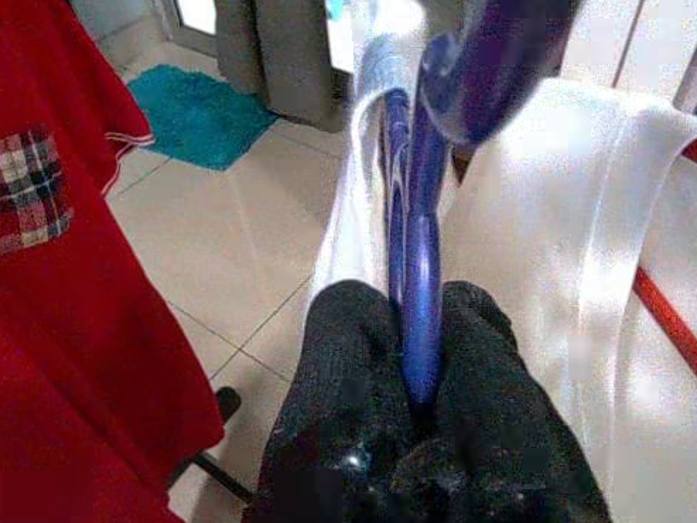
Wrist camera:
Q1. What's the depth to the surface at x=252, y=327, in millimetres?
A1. Approximately 1031 millimetres.

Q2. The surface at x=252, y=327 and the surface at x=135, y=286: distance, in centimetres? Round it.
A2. Straight line: 45 centimetres.

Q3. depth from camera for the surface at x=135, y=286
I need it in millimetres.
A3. 594 millimetres from the camera.

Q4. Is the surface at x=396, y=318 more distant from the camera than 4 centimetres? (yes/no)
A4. yes

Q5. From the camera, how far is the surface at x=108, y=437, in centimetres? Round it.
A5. I'd say 55 centimetres.

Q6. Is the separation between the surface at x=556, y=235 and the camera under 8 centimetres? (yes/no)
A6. no

